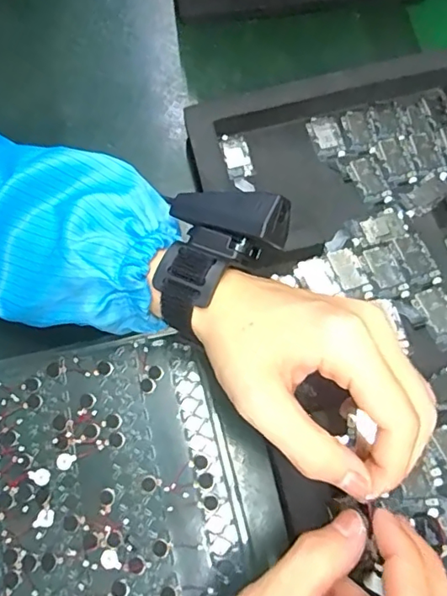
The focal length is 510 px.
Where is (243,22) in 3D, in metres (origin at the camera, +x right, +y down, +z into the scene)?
(0.017, -0.251, 0.453)

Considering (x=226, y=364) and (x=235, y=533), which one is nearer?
(x=226, y=364)

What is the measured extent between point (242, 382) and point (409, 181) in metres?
0.221

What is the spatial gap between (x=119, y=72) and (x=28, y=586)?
39.2 cm

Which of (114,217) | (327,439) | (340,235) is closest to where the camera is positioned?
(327,439)

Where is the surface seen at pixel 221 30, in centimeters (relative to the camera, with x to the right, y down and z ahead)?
(-0.3, -24.4, 45.2)

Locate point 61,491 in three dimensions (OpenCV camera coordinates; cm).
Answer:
(-10.2, 11.9, 31.9)

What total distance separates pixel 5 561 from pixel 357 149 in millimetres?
364

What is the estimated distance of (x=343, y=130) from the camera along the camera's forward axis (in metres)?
0.400

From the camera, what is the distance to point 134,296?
29.1 cm

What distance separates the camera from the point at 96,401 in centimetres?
33.9

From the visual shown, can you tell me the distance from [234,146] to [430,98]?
15.4 cm

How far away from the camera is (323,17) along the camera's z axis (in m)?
0.464

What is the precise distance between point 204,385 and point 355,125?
0.230 metres

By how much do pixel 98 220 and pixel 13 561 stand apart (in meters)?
0.210

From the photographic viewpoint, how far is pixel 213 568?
0.311 meters

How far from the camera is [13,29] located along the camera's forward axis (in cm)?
47.7

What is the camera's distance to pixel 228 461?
1.086ft

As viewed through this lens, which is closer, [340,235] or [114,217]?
[114,217]

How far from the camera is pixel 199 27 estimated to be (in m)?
0.446

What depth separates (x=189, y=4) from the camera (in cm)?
42.9

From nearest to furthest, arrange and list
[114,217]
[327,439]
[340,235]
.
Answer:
[327,439] < [114,217] < [340,235]
